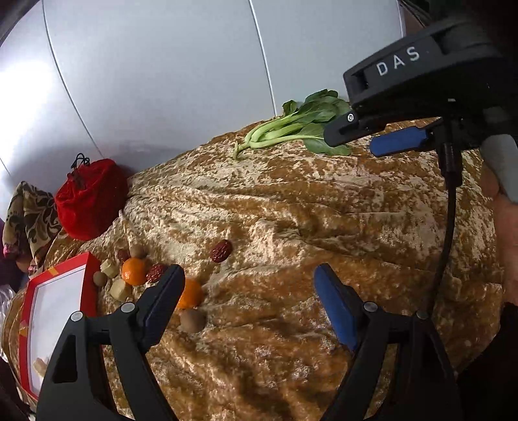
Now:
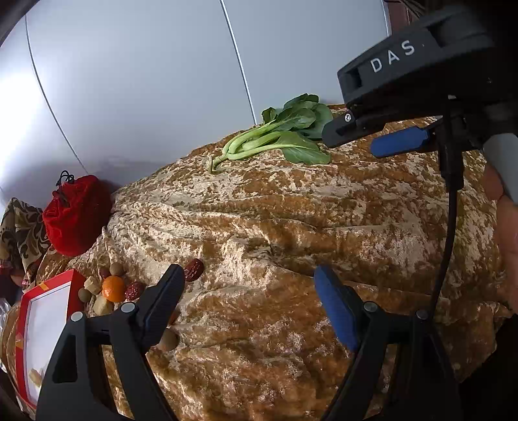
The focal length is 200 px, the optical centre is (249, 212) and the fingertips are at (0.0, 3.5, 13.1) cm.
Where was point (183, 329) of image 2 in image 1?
[212, 310]
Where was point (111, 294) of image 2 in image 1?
[131, 277]
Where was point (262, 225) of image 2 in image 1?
[291, 208]
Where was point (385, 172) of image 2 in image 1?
[400, 166]
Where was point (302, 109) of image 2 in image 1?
[323, 103]
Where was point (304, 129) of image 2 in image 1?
[324, 122]
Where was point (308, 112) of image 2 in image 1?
[329, 106]
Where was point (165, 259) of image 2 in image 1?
[190, 241]
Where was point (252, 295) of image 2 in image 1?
[285, 272]
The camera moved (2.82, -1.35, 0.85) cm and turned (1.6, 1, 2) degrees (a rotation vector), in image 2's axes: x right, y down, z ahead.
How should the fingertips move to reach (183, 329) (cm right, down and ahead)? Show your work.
Same point in image 1: (212, 310)
Lens distortion: too large to triangulate
Estimated depth: about 16.3 cm
Right of the camera: about -6.4 cm
Down from the camera: about 11.4 cm
From the fingertips = (right, down, depth) - fingertips = (-6.4, 11.4, 16.3) - (0.0, 3.5, 13.1) = (-6.4, 7.9, 3.2) cm
If I closed now, would that point be between the fingertips? no
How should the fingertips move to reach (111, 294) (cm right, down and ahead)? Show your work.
Same point in image 1: (131, 277)
Lens distortion: too large to triangulate
Estimated depth: about 18.6 cm
Right of the camera: about -16.9 cm
Down from the camera: about 10.0 cm
From the fingertips = (right, down, depth) - fingertips = (-16.9, 10.0, 18.6) - (0.0, 3.5, 13.1) = (-16.9, 6.5, 5.5) cm
If I closed now, would that point be between the fingertips? no
